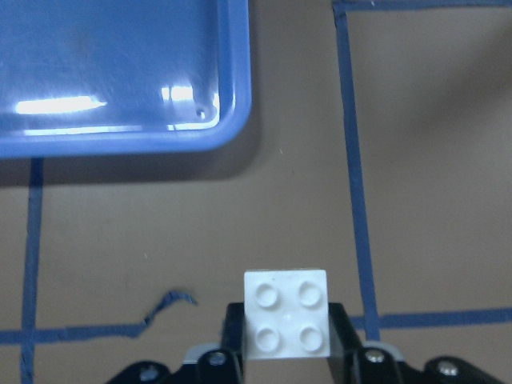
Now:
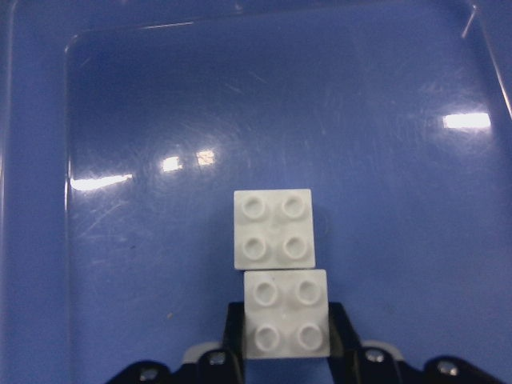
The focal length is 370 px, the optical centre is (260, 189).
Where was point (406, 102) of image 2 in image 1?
out of view
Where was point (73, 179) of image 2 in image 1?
out of view
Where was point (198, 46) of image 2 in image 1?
out of view
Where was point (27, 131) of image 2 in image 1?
out of view
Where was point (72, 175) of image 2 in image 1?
out of view
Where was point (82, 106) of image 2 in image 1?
out of view
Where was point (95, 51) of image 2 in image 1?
out of view
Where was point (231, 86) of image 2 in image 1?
out of view
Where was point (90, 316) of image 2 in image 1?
out of view
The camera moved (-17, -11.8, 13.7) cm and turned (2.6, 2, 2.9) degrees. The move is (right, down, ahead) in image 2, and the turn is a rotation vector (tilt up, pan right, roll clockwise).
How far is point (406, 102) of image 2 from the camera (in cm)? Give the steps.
In image 1: out of view, so can't triangulate
Depth by eye ≈ 18.3 cm
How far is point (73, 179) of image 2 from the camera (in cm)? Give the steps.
In image 1: out of view, so can't triangulate
Depth by eye ≈ 17.4 cm
